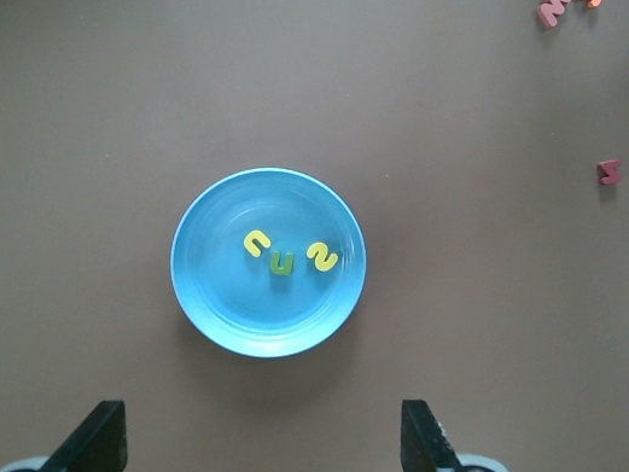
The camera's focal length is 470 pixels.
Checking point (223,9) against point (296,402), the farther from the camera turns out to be point (296,402).
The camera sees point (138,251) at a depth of 19 in.
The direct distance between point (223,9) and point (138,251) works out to 10 in.
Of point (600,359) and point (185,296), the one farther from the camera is point (600,359).
